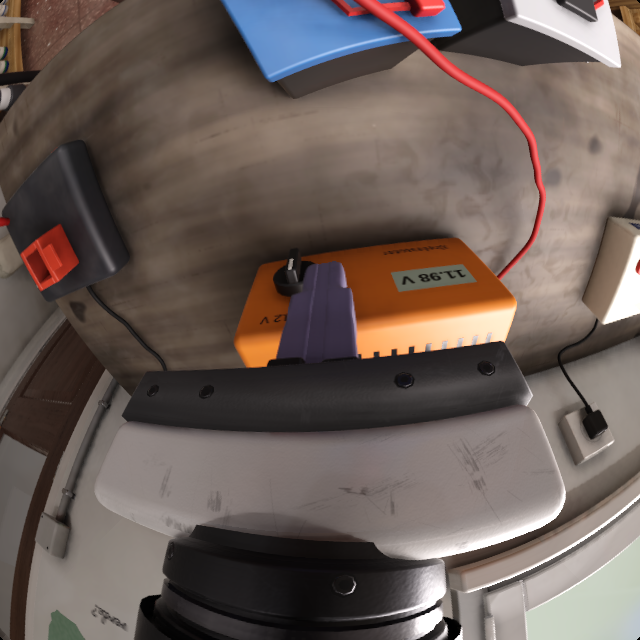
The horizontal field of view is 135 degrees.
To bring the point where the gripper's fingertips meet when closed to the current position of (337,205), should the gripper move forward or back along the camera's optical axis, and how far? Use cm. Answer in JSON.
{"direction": "forward", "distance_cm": 6.7}

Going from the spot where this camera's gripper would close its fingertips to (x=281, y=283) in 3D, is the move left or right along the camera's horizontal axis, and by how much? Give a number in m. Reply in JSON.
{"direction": "left", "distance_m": 0.031}

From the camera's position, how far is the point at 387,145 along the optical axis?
7.21 inches

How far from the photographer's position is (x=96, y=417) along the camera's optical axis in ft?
1.529

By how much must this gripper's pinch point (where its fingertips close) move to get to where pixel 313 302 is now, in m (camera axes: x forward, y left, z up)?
(-0.036, 0.007, -0.016)

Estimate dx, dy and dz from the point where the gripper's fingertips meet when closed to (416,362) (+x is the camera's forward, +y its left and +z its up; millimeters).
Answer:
(-89, -19, -34)

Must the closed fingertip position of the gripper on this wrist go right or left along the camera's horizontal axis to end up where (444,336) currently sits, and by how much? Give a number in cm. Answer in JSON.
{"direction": "right", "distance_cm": 7.8}

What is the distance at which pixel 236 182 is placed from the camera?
0.203m

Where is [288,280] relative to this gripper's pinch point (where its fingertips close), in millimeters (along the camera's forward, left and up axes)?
(32, 25, 4)

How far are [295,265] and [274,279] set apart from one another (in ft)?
0.076

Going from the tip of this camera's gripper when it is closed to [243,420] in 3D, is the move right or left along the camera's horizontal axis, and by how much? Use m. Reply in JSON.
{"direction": "left", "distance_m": 0.021}

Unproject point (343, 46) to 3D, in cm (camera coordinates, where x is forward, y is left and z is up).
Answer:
(6.6, -0.9, 10.6)

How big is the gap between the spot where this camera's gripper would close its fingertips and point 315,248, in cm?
10.4

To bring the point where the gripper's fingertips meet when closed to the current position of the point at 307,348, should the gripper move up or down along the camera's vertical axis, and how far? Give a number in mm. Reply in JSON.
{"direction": "down", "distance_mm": 33}

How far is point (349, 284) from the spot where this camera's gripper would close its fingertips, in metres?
0.047

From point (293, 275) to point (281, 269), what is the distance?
0.030 metres

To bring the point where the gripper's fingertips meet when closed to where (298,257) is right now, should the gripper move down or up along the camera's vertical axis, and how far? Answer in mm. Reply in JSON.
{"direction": "up", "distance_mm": 22}

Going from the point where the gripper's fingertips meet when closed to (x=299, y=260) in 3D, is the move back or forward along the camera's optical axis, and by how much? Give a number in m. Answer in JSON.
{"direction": "forward", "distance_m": 0.047}

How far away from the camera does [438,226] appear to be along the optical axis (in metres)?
0.227

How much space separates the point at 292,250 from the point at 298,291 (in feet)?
0.116
